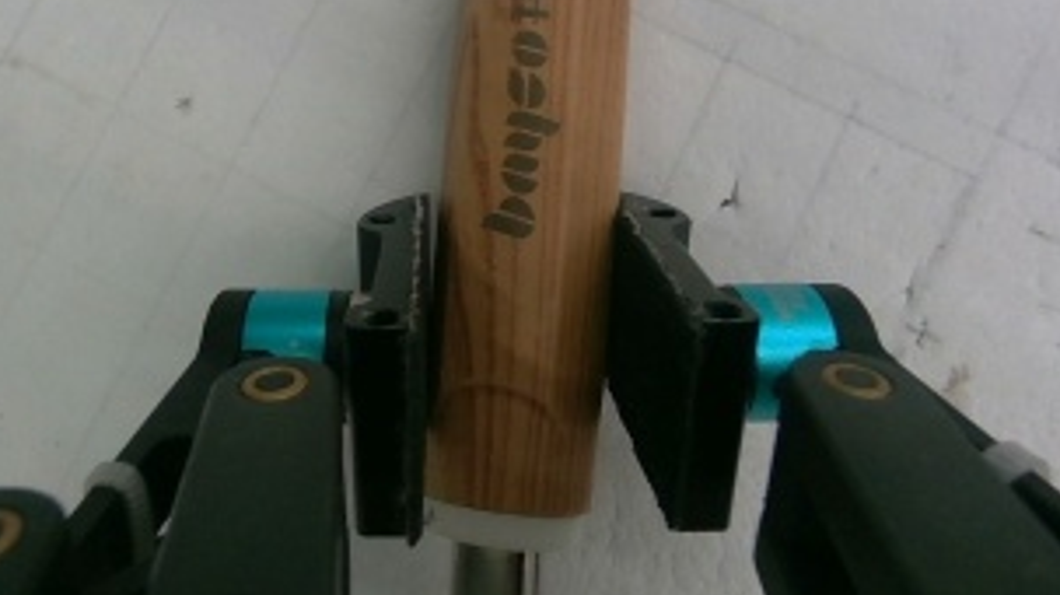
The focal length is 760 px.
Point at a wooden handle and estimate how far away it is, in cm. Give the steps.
Location: (543, 43)
Edges: (445, 155), (616, 167)
Apparent span = sqrt((616 - 445)^2 + (167 - 155)^2) = 171 px
Real span ≈ 2.0 cm
Distance = focal length * real span / apparent span = 760 * 2.0 / 171 = 8.9 cm
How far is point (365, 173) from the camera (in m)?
0.107
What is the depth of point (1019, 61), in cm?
11.0
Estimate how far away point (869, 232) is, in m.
0.108
